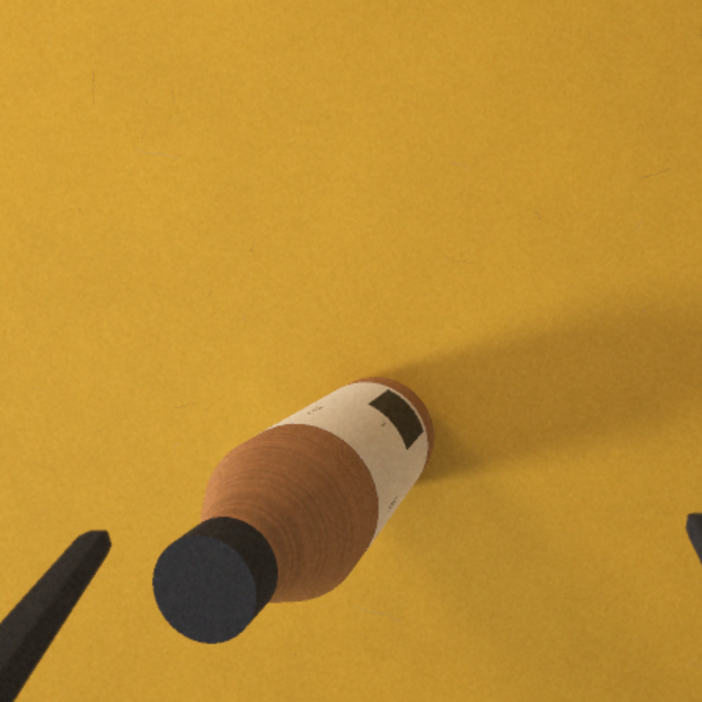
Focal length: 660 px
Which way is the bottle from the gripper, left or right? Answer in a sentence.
To reach the bottle, the hand has to go left.
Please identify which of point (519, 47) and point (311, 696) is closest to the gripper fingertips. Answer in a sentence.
Between point (519, 47) and point (311, 696), the closer to the fingers is point (519, 47).
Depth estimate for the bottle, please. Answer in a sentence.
The camera depth at the bottle is 199 millimetres.
